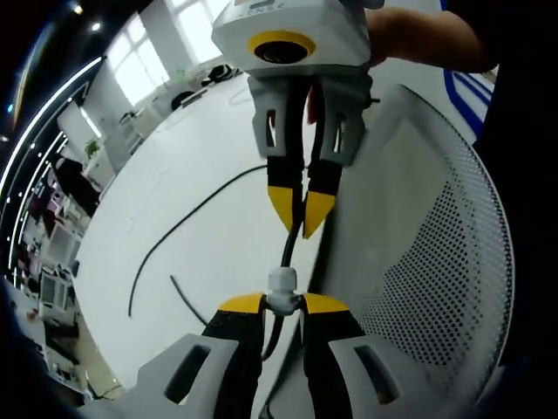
Input: Does the gap between the lens and the white gland at [283, 289] exceed 4.4 cm? Yes or no?
Output: yes
Input: What depth does the camera see the surface at [340, 211] at? Round it. Tell me briefly.
Output: The camera is 31 cm from the surface at [340, 211].
Input: Compared with the surface at [191, 250], is the surface at [308, 280] farther from the camera? Yes or no?
Output: no
Input: Which one is deeper in the image, the surface at [273, 154] or the surface at [132, 248]? Tell me briefly.
Output: The surface at [132, 248] is more distant.
Input: In this picture, how far from the camera is the surface at [320, 153]? Round it. Tell me briefly.
Output: Around 11 cm.
Input: Along the viewing direction, how far away is the surface at [201, 167]? Round it. Tell me briefly.
Output: 51 cm, roughly.
Input: Could you tell me how far apart the surface at [201, 167] and the white gland at [283, 289] really are? Round it. Tell me briefly.
Output: I'd say 50 cm.
